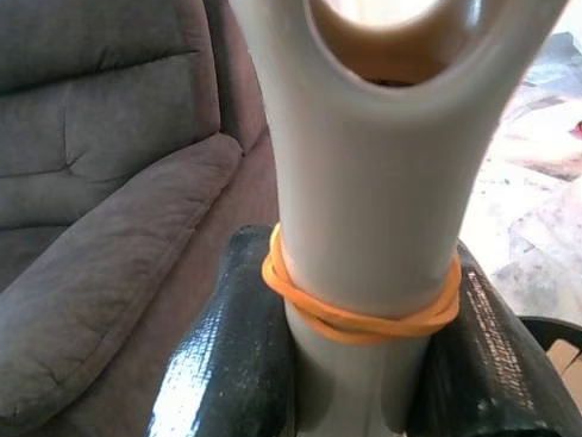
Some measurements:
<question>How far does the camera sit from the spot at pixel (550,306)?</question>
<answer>The camera is 103.2 cm from the spot at pixel (550,306).</answer>
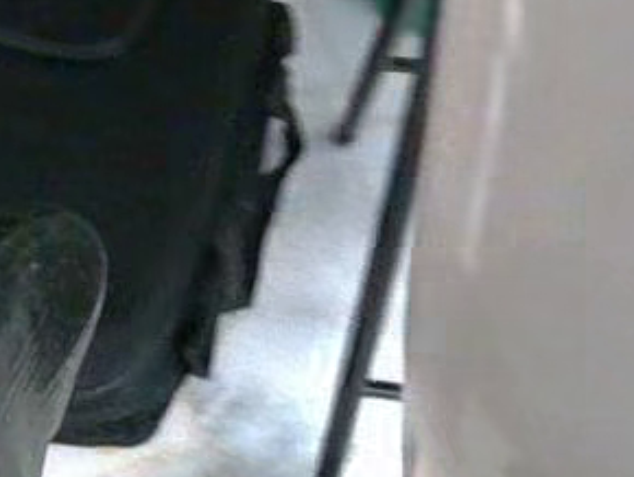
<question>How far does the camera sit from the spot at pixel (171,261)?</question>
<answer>The camera is 57.4 cm from the spot at pixel (171,261).</answer>
